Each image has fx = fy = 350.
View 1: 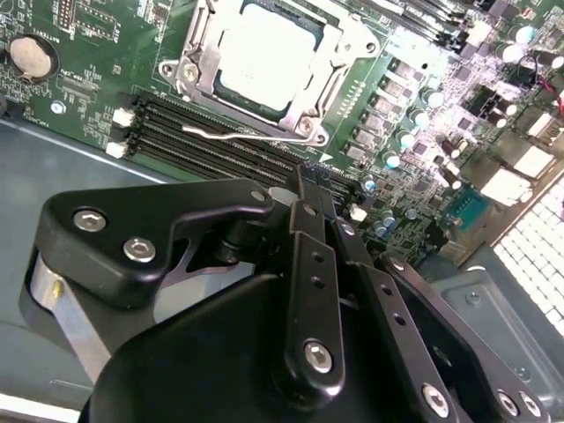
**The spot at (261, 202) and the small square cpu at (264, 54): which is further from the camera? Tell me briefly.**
The small square cpu at (264, 54) sits farther back.

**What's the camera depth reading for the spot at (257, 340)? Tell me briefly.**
It's roughly 6.9 centimetres from the lens.

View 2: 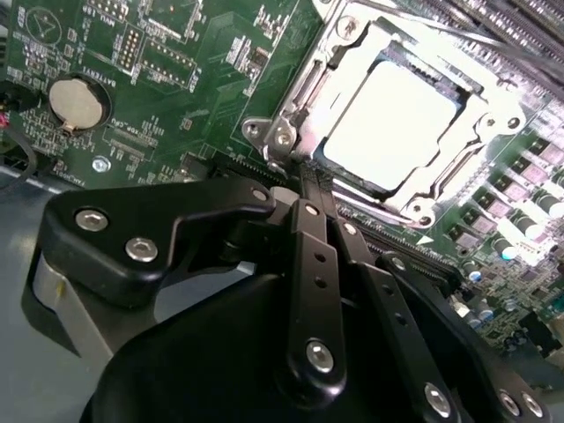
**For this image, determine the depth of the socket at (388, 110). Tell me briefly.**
Somewhere near 13.5 centimetres.

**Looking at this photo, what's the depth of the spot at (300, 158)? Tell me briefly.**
The spot at (300, 158) sits about 14.6 centimetres away.

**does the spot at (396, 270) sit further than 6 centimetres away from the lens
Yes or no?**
Yes

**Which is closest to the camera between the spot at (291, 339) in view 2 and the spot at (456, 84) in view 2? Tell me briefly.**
That's the spot at (291, 339) in view 2.

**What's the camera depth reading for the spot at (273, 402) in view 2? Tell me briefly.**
The spot at (273, 402) in view 2 sits about 6.0 centimetres away.

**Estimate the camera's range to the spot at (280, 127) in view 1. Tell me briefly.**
20.2 centimetres from the camera.

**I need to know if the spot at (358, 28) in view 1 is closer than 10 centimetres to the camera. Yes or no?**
No

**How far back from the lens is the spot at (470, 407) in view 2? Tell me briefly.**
About 7.9 centimetres.

